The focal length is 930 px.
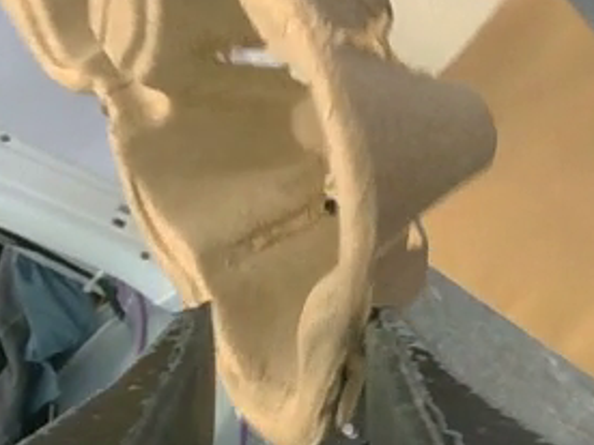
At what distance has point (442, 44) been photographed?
1.115ft

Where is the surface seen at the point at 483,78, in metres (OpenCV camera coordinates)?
(0.068, -0.053, 0.342)

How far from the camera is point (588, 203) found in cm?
39.7

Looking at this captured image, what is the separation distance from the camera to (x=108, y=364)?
3.177 ft

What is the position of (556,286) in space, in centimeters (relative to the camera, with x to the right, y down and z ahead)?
(11.8, 2.9, 42.4)

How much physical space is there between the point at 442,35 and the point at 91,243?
33.3 cm

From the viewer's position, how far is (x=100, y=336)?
1.01 meters

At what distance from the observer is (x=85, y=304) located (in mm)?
1014

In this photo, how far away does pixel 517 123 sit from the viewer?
14.22 inches

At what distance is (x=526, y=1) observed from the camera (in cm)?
32.8

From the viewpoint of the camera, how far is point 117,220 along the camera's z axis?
0.61 m

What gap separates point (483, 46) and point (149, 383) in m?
0.25

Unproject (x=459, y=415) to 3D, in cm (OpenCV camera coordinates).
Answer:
(1.7, 2.0, 9.7)

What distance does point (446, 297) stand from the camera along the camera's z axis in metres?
0.67
